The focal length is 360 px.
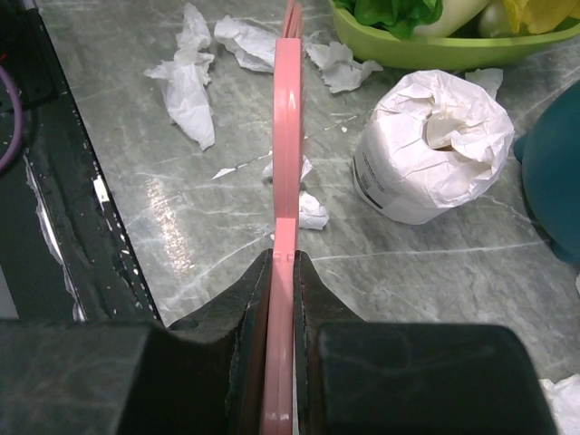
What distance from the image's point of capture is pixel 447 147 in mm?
285

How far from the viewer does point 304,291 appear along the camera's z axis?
0.097m

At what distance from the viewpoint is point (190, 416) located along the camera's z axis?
0.044m

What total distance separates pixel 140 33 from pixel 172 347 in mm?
463

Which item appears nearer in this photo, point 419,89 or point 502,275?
point 419,89

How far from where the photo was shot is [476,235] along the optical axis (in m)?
0.378

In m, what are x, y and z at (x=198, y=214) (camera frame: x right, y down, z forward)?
(-0.102, -0.001, 0.369)

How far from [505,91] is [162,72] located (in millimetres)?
383

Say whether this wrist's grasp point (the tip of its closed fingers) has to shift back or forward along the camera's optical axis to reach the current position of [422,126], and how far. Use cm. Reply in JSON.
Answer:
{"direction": "forward", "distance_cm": 12.9}

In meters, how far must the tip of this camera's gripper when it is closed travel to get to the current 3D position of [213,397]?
0.097

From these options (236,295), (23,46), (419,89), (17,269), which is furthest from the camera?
(23,46)

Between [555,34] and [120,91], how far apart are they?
0.448 m

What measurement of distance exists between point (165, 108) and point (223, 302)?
35.4 cm

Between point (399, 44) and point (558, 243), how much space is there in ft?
0.841

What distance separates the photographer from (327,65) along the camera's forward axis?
1.312 ft

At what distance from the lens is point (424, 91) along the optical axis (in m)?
0.279

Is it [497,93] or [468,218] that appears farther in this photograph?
[497,93]

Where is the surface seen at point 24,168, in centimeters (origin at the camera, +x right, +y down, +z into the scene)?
(-28.4, -4.9, 36.7)

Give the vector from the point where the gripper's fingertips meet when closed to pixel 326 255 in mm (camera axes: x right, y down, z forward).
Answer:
(36, 22, 217)

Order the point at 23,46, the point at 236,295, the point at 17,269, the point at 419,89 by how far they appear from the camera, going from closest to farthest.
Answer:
the point at 236,295, the point at 419,89, the point at 17,269, the point at 23,46

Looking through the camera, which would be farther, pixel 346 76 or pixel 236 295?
pixel 346 76

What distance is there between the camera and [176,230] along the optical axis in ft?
1.196

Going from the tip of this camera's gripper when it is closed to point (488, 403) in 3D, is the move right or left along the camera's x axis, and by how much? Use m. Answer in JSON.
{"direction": "right", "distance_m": 0.021}

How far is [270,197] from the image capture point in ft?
1.233

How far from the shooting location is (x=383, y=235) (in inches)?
14.70

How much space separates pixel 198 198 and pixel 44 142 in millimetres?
175

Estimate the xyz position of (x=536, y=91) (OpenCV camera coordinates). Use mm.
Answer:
(282, -146, 415)
